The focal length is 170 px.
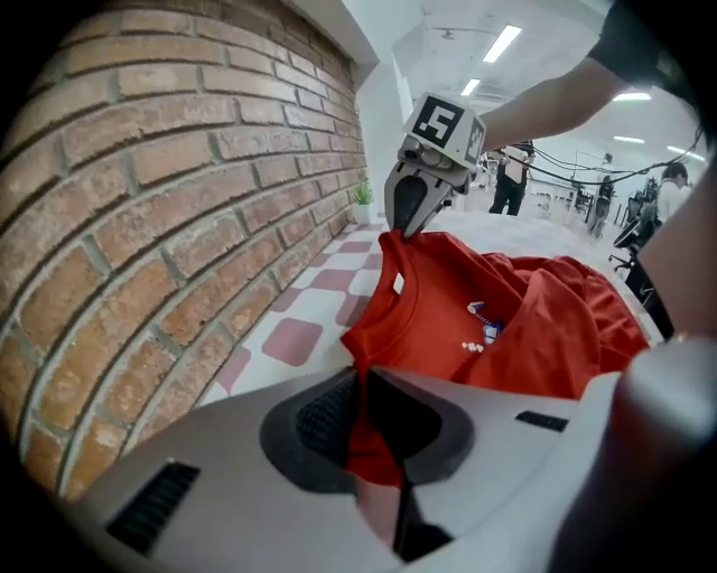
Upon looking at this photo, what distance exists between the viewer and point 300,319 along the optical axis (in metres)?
0.251

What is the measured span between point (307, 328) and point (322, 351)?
48 millimetres

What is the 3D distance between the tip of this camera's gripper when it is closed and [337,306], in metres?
0.160

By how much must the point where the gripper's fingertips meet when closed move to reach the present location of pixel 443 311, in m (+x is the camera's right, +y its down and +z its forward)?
(0.084, -0.025, 0.063)

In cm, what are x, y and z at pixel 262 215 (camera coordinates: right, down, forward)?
(-16.3, -11.9, 25.2)

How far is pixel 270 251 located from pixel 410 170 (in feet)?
0.857

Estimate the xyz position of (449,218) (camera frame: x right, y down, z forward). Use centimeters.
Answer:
(29.4, -21.8, 49.2)

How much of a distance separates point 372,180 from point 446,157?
2.283 ft

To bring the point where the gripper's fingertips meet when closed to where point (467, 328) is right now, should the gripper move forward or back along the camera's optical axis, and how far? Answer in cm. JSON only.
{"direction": "forward", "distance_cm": 5.2}

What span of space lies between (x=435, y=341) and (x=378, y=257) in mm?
236

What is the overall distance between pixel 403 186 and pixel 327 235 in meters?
0.271

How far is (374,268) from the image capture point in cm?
32.9

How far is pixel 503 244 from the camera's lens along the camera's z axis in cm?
32.8

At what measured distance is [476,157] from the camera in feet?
0.493

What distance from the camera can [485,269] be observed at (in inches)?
7.07

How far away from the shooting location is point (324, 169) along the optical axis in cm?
40.2

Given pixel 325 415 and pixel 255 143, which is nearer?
pixel 325 415

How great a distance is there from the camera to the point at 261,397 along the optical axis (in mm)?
60

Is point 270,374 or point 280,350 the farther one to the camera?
point 280,350

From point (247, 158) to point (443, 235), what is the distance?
0.319 metres

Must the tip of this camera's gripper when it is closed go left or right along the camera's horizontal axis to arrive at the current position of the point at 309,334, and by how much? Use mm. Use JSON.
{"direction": "left", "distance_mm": 77}

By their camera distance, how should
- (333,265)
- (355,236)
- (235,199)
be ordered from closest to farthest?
(235,199), (333,265), (355,236)

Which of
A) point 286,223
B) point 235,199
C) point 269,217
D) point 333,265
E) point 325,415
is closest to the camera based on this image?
point 325,415

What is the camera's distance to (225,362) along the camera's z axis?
19.9 cm

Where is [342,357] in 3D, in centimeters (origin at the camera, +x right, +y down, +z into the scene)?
(-2.0, 8.6, 19.2)

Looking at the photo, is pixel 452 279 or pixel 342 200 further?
pixel 342 200

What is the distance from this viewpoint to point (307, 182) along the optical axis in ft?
1.147
